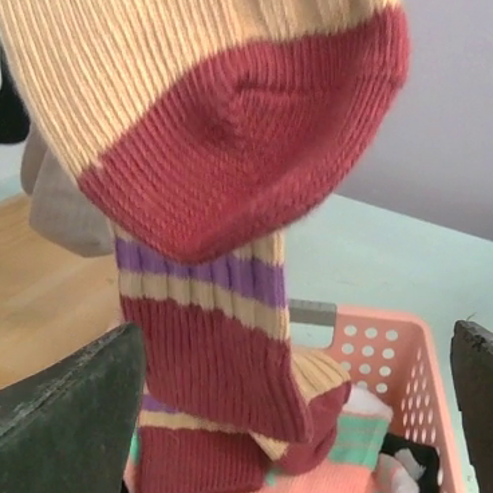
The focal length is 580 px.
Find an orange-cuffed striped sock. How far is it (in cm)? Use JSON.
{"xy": [208, 58], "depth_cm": 10.9}
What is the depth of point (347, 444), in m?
0.346
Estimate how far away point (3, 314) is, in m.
0.491
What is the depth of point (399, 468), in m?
0.320
